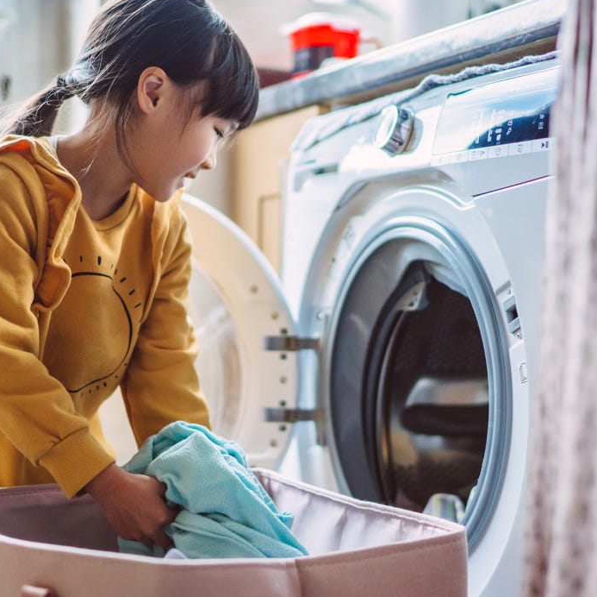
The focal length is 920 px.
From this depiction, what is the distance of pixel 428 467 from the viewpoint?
1.26 metres

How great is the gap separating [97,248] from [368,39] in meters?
1.06

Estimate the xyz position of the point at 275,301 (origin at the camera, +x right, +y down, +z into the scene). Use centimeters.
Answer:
(-3, 0, 132)

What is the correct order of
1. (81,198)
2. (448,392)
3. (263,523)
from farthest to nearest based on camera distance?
(448,392) > (81,198) > (263,523)

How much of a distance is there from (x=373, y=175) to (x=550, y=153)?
363 millimetres

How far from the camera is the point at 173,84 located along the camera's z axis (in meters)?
1.07

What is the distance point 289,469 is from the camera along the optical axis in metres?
1.38

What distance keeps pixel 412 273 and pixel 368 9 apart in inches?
43.7

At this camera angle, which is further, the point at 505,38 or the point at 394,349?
the point at 394,349

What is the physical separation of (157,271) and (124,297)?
55 millimetres

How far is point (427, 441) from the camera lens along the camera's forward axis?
127cm

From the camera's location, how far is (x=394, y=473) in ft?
4.16

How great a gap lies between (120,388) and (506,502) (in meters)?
0.57

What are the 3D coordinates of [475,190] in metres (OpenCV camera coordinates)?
(0.18, -0.11, 0.97)

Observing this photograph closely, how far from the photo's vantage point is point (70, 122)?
169cm

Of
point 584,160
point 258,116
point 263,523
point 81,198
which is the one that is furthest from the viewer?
point 258,116

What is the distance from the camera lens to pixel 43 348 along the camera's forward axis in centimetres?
106

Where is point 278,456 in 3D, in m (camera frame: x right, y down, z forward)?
(-0.03, 0.23, 1.32)

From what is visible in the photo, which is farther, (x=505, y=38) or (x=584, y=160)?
(x=505, y=38)

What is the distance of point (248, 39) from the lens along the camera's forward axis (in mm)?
1910

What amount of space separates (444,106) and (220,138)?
28cm

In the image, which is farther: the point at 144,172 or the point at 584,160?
the point at 144,172

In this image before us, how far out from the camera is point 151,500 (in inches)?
35.0
